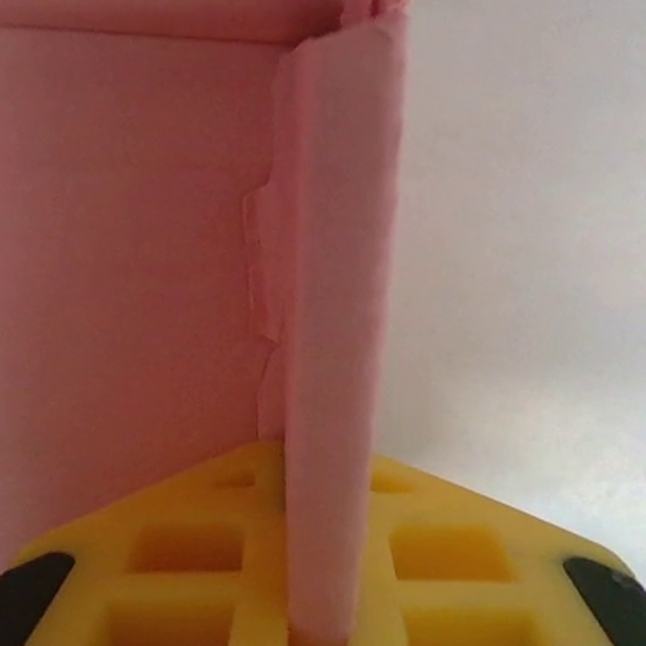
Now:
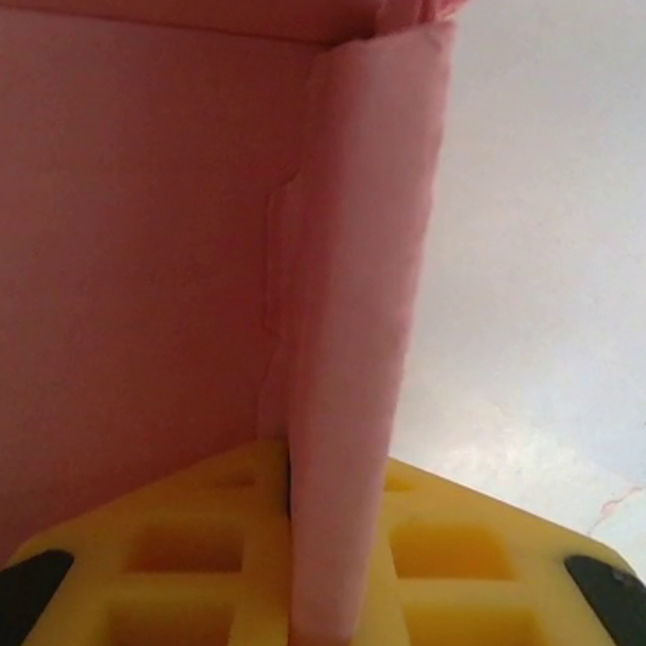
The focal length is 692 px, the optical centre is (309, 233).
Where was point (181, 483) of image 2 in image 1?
on the gripper
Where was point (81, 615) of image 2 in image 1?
on the gripper
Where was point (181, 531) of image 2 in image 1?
on the gripper
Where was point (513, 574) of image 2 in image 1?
on the gripper
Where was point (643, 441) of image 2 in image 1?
out of view
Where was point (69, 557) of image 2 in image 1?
on the gripper
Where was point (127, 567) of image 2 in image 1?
on the gripper
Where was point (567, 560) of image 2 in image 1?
on the gripper
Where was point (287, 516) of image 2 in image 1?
on the gripper
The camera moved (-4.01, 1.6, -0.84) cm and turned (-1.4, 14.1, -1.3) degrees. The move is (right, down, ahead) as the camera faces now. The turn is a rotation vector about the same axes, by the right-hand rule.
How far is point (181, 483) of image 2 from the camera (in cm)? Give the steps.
In image 1: it moves with the camera, so can't triangulate
Depth ≈ 7.9 cm
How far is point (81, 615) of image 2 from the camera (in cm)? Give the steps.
In image 1: it moves with the camera, so can't triangulate
Depth ≈ 5.5 cm
